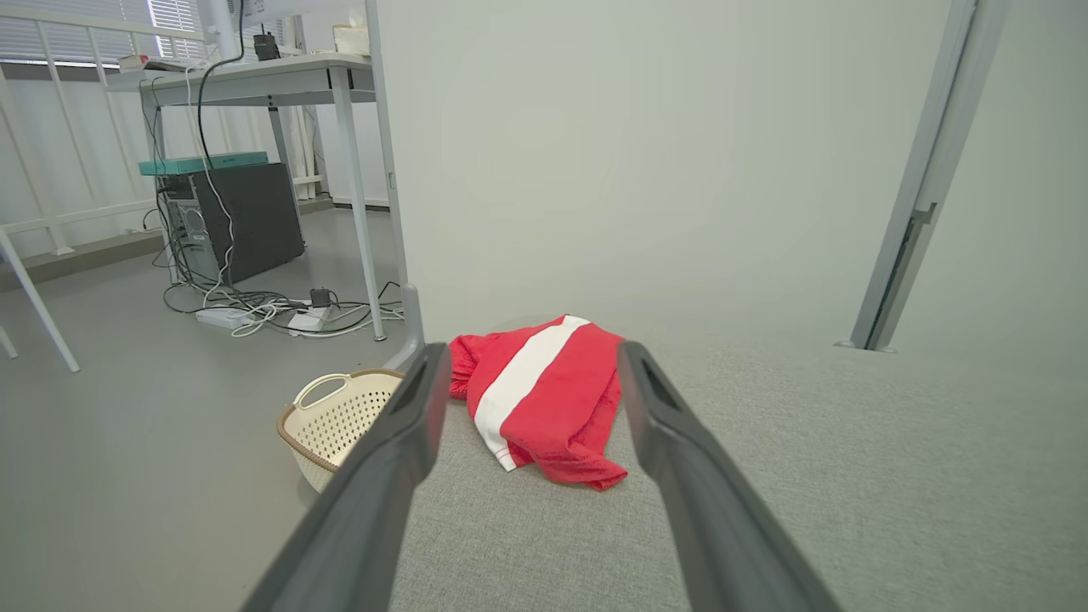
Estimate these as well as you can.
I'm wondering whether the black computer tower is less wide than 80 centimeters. yes
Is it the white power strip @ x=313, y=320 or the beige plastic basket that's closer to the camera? the beige plastic basket
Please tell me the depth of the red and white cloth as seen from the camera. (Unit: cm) 34.2 centimeters
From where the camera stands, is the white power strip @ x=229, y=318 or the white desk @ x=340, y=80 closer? the white desk
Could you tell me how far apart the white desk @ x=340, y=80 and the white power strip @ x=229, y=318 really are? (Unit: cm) 92.4 centimeters
